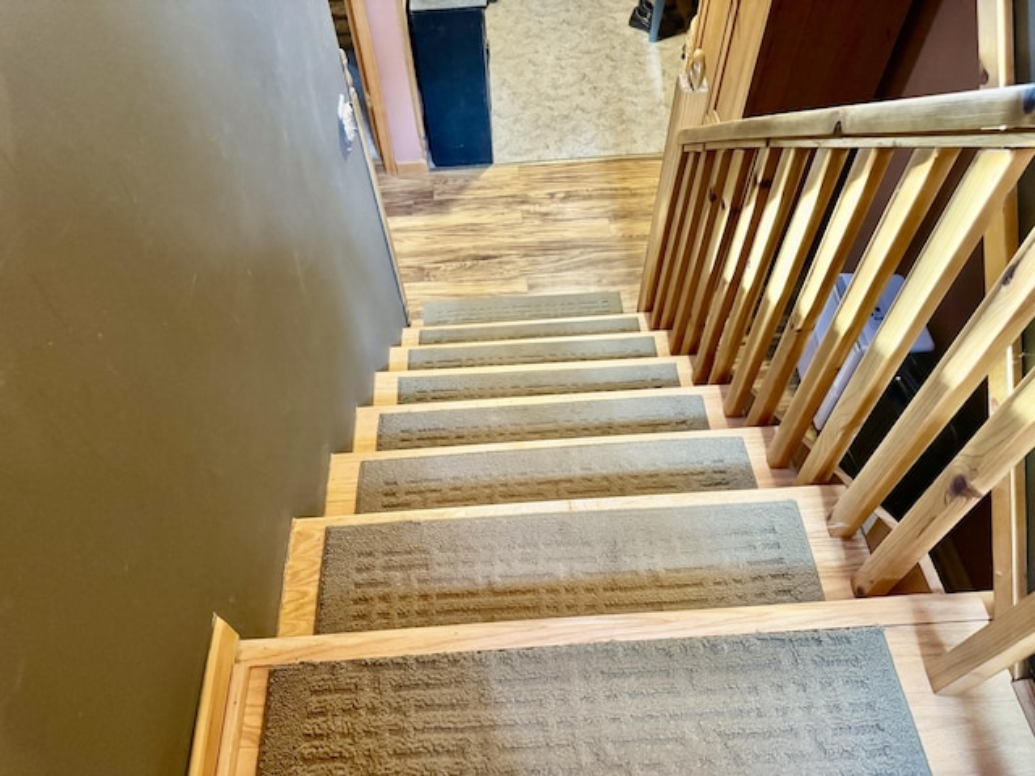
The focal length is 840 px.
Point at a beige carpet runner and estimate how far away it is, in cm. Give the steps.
Pixel: (563, 565)
Edges: (321, 579), (811, 555)
Size in the image = √((811 - 321)² + (579 - 555)²) = 491 px
Real size ≈ 79.8 cm
Depth = focal length · real size / size in the image = 840 · 79.8 / 491 = 136.5 cm
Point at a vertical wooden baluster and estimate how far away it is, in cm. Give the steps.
Pixel: (916, 301)
Edges: (802, 482), (1006, 152)
Size in the image = √((1006 - 802)² + (482 - 152)²) = 388 px
Real size ≈ 49.8 cm
Depth = focal length · real size / size in the image = 840 · 49.8 / 388 = 107.8 cm
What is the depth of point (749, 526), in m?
1.394
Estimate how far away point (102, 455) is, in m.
0.907
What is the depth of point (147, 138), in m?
1.018
